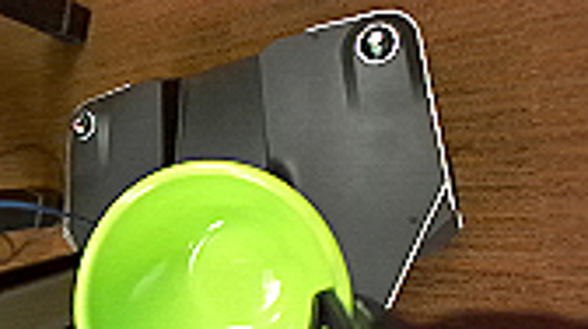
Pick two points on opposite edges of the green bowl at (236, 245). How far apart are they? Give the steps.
Real size ≈ 12.1 cm
Opposite edges: (85, 245), (337, 245)
Apparent size = 337 - 85 = 252 px
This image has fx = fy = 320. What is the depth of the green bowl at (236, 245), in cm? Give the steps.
Depth = focal length · real size / apparent size = 320 · 12.1 / 252 = 15.4 cm
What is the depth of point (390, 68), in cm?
41.7
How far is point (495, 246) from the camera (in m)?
0.52
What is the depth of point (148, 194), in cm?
15.0
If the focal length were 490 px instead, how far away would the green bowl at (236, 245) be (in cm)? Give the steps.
Depth = focal length · real size / apparent size = 490 · 12.1 / 252 = 23.5 cm
